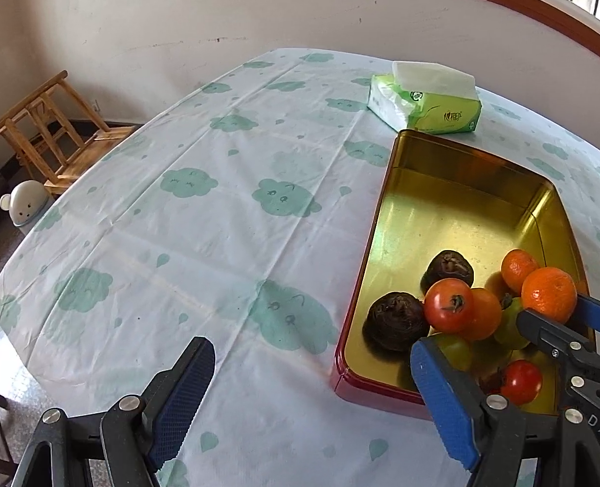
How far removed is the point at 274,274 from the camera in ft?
0.721

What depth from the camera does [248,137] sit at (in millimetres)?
342

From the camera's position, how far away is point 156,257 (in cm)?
23.2

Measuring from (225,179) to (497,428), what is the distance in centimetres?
29.1

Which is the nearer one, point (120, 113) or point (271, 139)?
point (271, 139)

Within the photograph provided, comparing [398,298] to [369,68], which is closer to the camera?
[398,298]

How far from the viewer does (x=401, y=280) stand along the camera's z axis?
0.700 ft

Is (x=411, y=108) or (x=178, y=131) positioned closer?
(x=411, y=108)

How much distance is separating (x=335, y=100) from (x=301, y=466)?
0.437 metres

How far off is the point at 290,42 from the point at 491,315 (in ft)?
3.184

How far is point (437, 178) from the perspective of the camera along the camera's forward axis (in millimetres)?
285

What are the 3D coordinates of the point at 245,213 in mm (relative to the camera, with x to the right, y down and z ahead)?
(-48, -26, 260)

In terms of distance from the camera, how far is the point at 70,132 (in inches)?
36.12

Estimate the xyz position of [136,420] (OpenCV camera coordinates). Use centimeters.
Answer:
(-4.6, 4.8, 6.3)

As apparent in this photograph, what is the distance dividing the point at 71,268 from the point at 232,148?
217mm

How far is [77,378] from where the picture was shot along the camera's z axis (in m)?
0.163

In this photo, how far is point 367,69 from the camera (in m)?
0.506

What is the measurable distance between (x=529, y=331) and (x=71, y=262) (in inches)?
14.58

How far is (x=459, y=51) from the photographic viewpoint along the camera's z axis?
2.013ft

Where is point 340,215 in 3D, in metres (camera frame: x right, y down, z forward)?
(0.035, -0.024, 0.256)

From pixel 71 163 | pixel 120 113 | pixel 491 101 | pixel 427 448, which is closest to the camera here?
pixel 427 448

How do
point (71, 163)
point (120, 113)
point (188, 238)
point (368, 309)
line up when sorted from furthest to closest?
1. point (120, 113)
2. point (71, 163)
3. point (188, 238)
4. point (368, 309)

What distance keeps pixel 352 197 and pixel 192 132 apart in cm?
23.2
